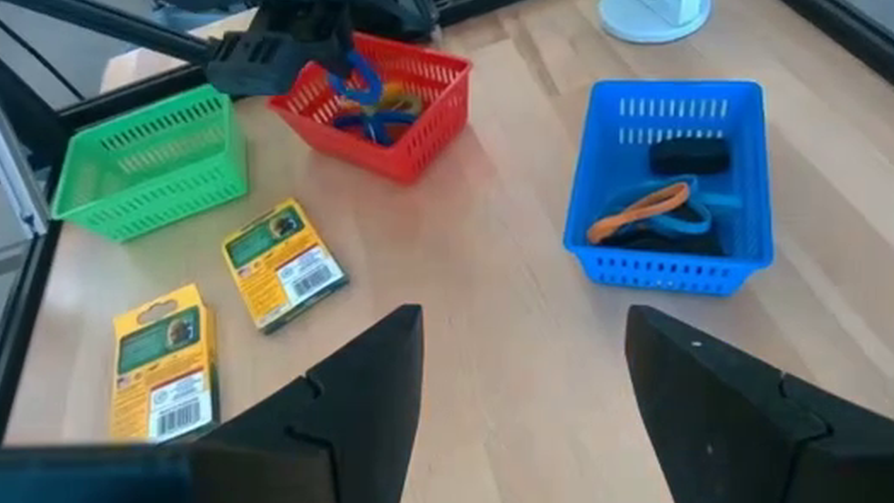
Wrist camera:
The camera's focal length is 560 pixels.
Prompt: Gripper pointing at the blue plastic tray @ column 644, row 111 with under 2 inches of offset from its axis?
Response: no

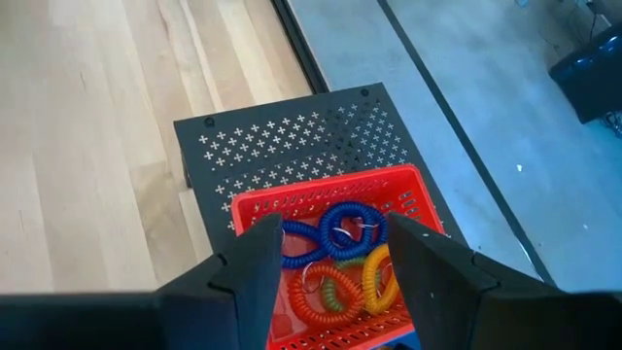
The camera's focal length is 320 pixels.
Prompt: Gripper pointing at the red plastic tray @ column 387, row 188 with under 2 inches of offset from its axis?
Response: no

